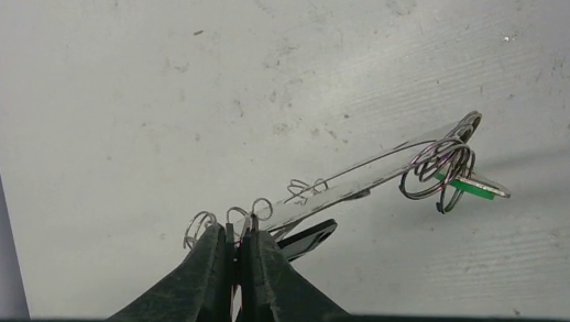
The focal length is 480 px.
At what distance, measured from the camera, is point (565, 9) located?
1.193 ft

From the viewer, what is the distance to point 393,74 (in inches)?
16.50

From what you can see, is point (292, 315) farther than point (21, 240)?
No

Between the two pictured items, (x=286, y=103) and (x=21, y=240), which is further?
(x=21, y=240)

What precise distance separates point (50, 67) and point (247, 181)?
0.32m

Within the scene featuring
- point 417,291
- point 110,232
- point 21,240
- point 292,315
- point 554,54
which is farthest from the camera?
point 21,240

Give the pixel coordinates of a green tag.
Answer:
(470, 187)

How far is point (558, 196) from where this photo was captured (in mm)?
373

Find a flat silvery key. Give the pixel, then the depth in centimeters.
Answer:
[365,174], 43.5 centimeters

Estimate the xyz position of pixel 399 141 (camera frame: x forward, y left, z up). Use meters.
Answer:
(0.420, -0.098, 0.017)

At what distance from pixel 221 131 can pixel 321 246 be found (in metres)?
0.16

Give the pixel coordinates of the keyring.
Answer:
[229, 217]

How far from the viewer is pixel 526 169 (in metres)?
0.38

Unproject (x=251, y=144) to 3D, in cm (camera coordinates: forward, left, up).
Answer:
(48.3, 3.5, 1.6)

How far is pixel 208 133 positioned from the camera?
50.6 centimetres

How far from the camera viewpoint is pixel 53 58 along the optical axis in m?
0.60

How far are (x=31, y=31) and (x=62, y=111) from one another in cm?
12.0

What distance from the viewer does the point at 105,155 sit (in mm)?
574

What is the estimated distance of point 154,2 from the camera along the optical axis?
0.52m

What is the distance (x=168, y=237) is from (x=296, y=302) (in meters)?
0.48
